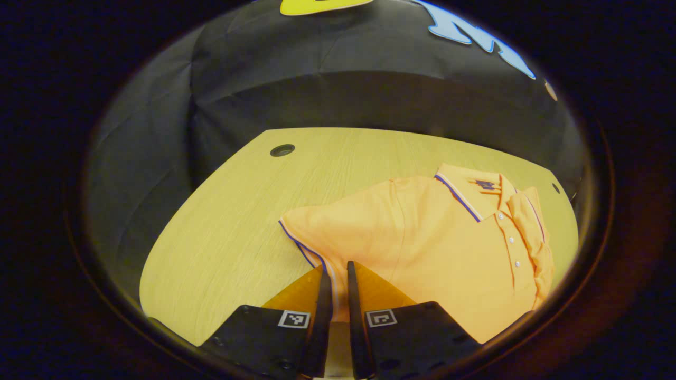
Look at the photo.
1. Which is at a greater distance from the camera, pixel x=392, y=247 or the wooden table seen at x=227, y=232?
The wooden table seen at x=227, y=232.
2. Okay, how far behind pixel x=424, y=302 does pixel x=466, y=220 sit? Give it in cm. Roughly is fine.
~7 cm.
3. Depth of pixel x=454, y=233 from the viewer? Give it in cm. Roughly is fine.
~17 cm.
4. Pixel x=236, y=281 further away than pixel x=394, y=159?
No.
5. Pixel x=268, y=214 closer than 50 cm to the lens?
Yes.
6. Q: distance between the wooden table seen at x=227, y=232 and pixel x=466, y=220? Give it in cm. Roughly is fine.
~33 cm.
7. How far are pixel x=392, y=247 and pixel x=424, y=302 from each other? Give it in cm. Roughly is fine.
~8 cm.
